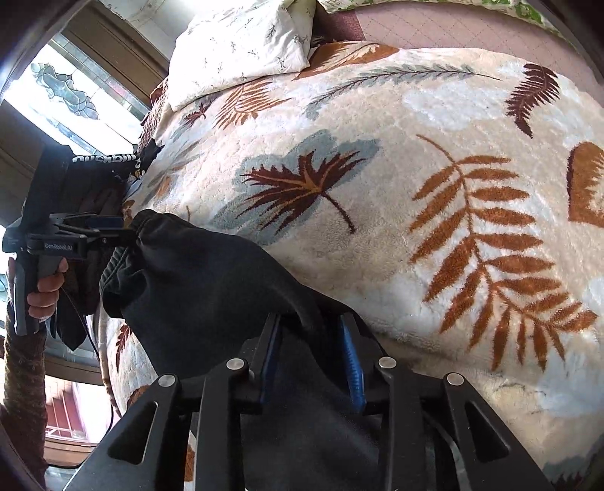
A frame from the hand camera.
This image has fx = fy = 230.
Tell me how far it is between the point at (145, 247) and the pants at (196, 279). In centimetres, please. I get 9.6 centimetres.
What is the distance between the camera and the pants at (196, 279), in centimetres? Close to 16.6 centimetres.
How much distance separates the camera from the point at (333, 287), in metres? Looks like 0.146 metres.
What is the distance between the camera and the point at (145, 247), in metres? 0.201 metres from the camera.
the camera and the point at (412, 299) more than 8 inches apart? no
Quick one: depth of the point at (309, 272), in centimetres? That's 15.7 centimetres.
